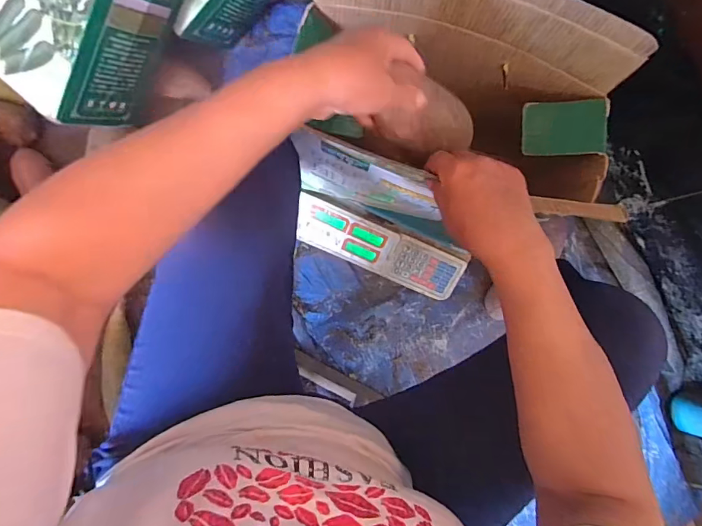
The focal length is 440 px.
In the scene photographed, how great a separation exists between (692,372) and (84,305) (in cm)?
99.8

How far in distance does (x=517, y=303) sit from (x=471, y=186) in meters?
0.10

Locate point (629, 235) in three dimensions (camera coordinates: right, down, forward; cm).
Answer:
(53.1, -5.2, 80.5)

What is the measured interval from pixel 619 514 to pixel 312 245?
0.60 m

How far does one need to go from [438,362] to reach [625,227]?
440 mm

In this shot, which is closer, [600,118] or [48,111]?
[600,118]

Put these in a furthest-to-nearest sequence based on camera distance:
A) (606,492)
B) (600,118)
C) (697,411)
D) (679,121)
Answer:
(697,411) → (679,121) → (600,118) → (606,492)

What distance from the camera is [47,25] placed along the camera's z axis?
1.934 feet

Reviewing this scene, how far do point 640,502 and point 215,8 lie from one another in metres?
0.79

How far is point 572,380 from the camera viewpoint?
1.045ft

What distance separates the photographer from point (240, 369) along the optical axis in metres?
0.42

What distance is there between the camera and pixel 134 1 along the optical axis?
0.59m

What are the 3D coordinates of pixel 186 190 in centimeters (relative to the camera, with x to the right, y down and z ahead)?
(-9.6, -4.3, 27.0)

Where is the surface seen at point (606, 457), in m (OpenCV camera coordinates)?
(0.184, 0.140, 0.306)

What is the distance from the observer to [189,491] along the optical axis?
0.28 m

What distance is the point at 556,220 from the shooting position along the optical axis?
80.4 centimetres

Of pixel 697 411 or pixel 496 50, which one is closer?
pixel 496 50

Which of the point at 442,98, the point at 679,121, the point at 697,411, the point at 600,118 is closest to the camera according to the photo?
the point at 442,98

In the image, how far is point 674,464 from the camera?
2.493 ft

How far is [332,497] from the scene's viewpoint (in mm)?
310

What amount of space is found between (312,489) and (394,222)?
0.52 m

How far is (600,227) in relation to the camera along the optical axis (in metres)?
0.82

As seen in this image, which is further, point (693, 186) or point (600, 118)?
point (693, 186)
